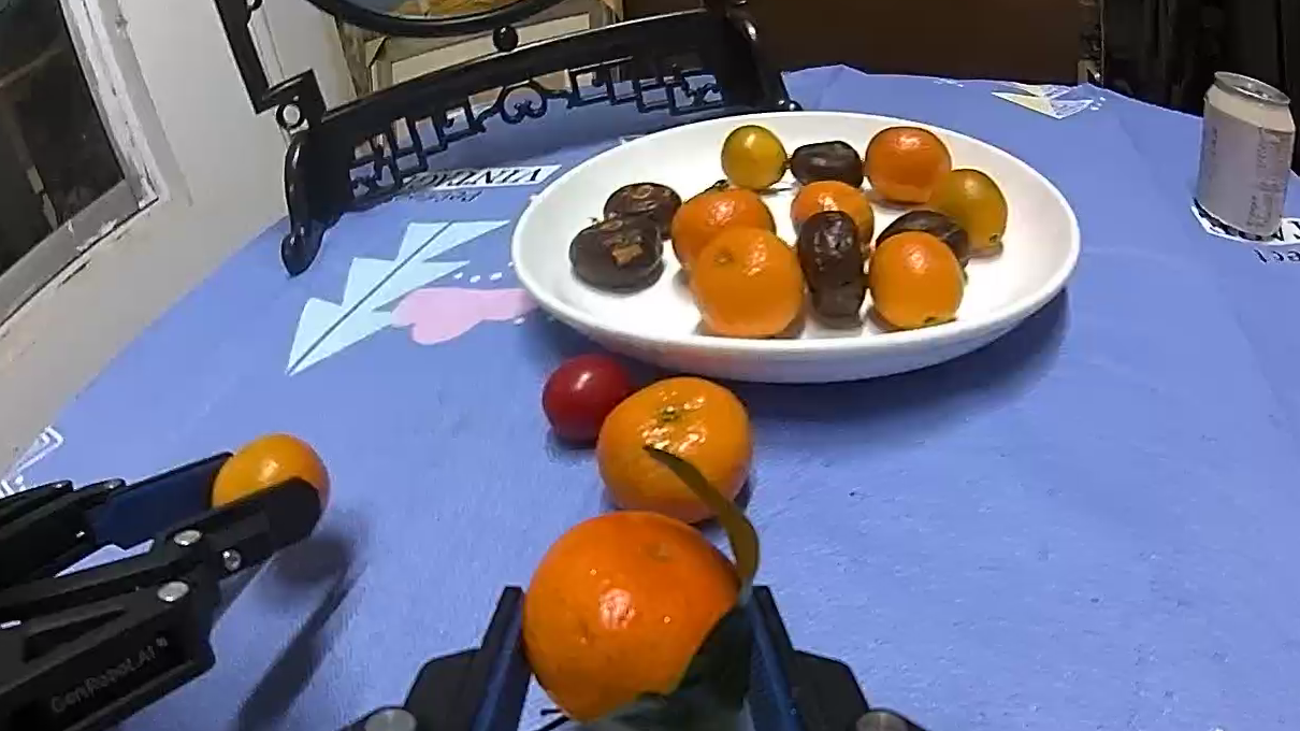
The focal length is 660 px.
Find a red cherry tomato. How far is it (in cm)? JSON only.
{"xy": [588, 385], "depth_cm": 21.7}
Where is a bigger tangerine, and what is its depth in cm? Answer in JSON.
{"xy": [623, 598], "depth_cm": 10.2}
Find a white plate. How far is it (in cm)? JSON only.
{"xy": [1041, 215], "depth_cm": 24.7}
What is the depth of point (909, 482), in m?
0.189
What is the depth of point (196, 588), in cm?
11.5
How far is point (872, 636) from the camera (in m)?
0.156
